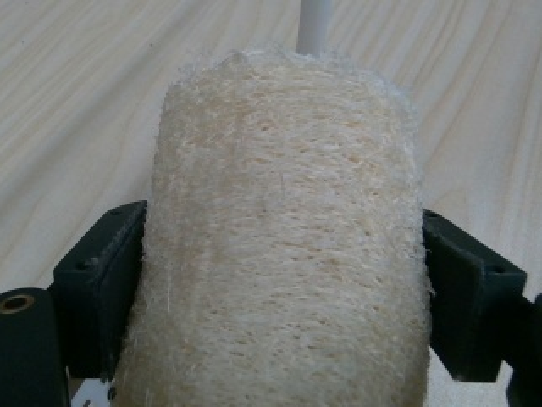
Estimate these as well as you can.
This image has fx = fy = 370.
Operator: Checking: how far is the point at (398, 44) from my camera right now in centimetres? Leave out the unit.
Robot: 18.6
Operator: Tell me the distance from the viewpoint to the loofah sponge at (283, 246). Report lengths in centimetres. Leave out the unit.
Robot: 5.7
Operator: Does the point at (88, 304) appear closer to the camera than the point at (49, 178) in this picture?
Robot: Yes
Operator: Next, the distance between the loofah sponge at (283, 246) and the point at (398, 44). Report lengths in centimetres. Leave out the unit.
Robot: 16.6
